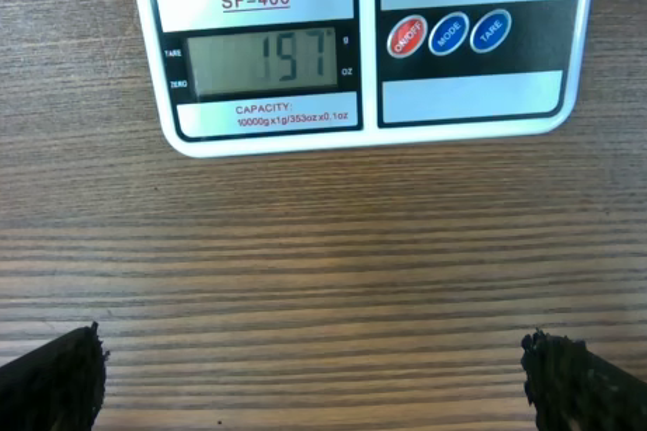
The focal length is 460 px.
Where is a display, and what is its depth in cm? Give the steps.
Position in the image: (265, 61)
Endpoints: (191, 67), (335, 56)
Size in pixels = √((335 - 191)² + (67 - 56)²) = 144 px
Real size ≈ 5.0 cm
Depth = focal length × real size / size in pixels = 460 × 5.0 / 144 = 16.0 cm
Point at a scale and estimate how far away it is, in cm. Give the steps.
Position in the image: (334, 45)
Endpoints: (146, 49), (583, 49)
Size in pixels = 583 - 146 = 437 px
Real size ≈ 15.1 cm
Depth = focal length × real size / size in pixels = 460 × 15.1 / 437 = 15.9 cm
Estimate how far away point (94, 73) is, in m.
0.176
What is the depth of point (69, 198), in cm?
18.9
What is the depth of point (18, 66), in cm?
17.4
